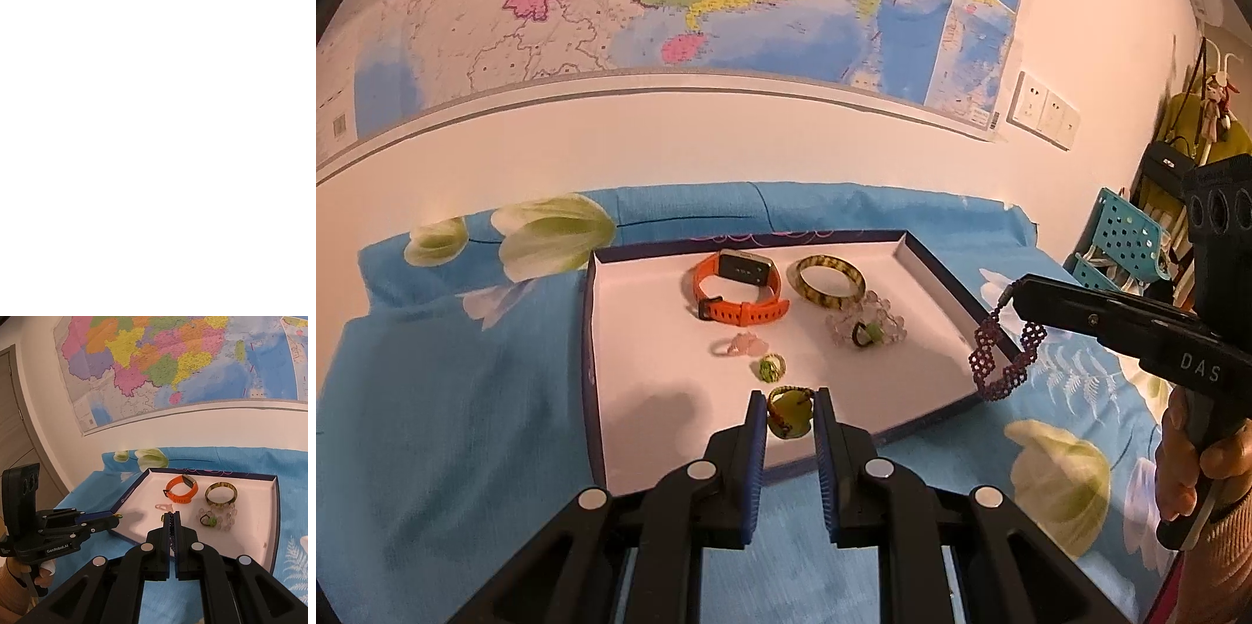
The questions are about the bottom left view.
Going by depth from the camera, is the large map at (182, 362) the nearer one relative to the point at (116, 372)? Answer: Yep
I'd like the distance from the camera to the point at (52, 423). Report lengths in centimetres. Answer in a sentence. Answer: The camera is 83.0 centimetres from the point at (52, 423).
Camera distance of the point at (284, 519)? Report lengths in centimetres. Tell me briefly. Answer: Roughly 16.5 centimetres from the viewpoint.
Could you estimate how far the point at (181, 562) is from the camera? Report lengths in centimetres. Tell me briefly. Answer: 6.6 centimetres or so.
